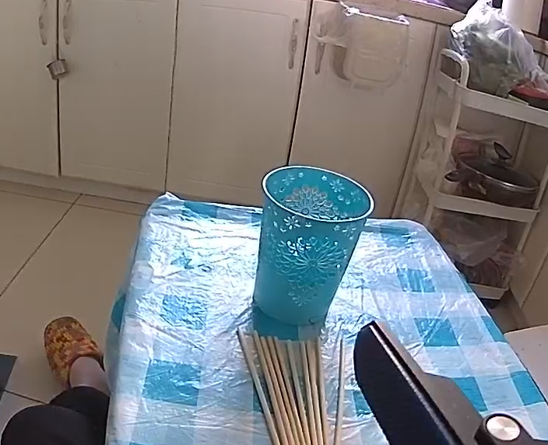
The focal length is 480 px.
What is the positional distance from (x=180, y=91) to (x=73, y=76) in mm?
335

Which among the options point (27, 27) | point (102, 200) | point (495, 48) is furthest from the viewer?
point (102, 200)

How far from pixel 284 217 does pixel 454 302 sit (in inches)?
12.71

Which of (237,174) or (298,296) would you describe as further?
(237,174)

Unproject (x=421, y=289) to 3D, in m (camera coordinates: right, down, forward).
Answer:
(0.220, 0.098, 0.678)

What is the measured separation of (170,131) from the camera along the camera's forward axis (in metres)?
1.392

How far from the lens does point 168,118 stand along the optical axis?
1.374 m

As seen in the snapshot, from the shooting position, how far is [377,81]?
1.196m

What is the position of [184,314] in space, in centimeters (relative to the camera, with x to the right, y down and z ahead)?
(-10.2, 10.9, 55.0)

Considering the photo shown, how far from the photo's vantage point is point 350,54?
45.29 inches

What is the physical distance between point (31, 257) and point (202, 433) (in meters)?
1.007

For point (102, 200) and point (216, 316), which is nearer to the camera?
point (216, 316)

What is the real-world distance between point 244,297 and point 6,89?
3.918 ft

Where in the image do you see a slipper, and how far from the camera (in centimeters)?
(72, 347), 86.1 centimeters

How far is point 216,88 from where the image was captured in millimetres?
1323

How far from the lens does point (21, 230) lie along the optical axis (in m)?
1.293

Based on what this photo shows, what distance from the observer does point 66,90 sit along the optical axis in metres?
1.323

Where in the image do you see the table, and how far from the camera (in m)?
(452, 281), 0.702 m

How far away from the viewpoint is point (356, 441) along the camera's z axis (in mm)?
434
